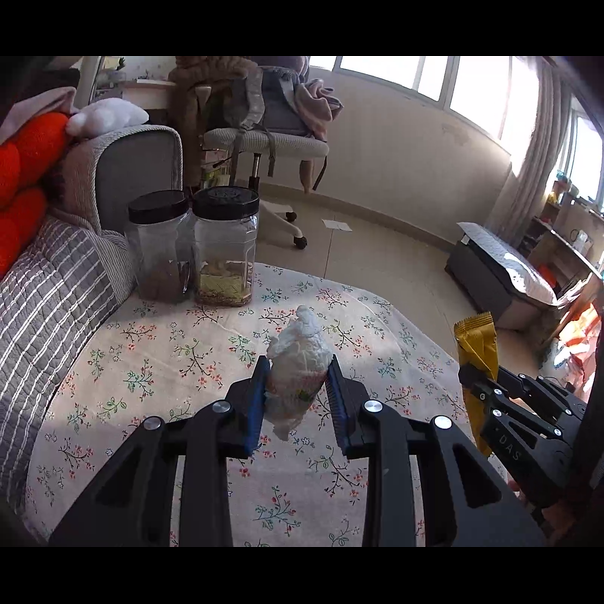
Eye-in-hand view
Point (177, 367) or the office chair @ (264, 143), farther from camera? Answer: The office chair @ (264, 143).
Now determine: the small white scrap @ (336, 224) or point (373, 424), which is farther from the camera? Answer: The small white scrap @ (336, 224).
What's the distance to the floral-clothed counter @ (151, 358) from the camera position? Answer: Around 25.2 centimetres.
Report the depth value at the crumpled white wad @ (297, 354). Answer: Around 10.6 centimetres.
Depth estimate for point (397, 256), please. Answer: Around 124.6 centimetres.
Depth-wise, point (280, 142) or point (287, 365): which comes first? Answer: Point (287, 365).
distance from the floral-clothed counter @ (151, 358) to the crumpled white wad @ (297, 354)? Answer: Around 24.4 centimetres.
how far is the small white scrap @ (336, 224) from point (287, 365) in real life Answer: Around 141.9 centimetres.
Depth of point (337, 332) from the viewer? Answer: Around 35.0 centimetres.
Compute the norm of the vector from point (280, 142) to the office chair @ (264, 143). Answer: Around 5.9 centimetres.
